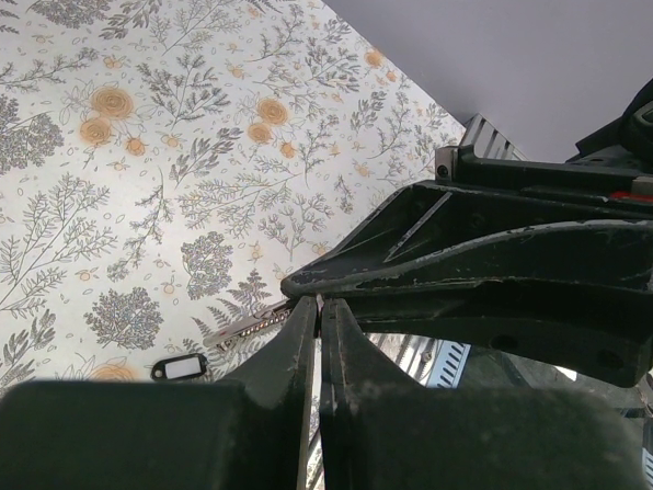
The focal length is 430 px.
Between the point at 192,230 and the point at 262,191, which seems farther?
the point at 262,191

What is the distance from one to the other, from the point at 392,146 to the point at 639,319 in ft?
1.658

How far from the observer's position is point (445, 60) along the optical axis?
0.695 metres

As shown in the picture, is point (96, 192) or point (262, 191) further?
point (262, 191)

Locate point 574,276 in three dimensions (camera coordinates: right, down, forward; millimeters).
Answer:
(79, 10, 135)

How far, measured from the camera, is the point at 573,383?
60.2 centimetres

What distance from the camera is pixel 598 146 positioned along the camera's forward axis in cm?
24.1

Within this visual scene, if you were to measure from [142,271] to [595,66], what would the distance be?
0.663 m

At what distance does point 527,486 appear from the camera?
0.029 metres

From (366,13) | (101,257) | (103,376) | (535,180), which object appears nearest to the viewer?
(535,180)

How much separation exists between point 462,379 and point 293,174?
324 millimetres

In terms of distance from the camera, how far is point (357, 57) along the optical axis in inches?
25.64

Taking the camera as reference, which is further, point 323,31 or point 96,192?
point 323,31

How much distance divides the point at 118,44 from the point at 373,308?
475mm

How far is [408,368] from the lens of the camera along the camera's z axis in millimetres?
487

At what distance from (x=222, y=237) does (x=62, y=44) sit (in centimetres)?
26.3

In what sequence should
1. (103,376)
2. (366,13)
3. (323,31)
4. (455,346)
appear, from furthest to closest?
(366,13)
(323,31)
(455,346)
(103,376)

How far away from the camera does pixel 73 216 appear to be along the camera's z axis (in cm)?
39.0

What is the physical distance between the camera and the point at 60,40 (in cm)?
44.7

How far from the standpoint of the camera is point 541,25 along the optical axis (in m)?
0.603

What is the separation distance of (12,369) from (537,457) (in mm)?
405

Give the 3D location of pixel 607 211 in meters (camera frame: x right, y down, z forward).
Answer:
(0.089, -0.011, 0.134)

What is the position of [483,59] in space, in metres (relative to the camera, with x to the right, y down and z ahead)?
(0.247, -0.291, 0.670)
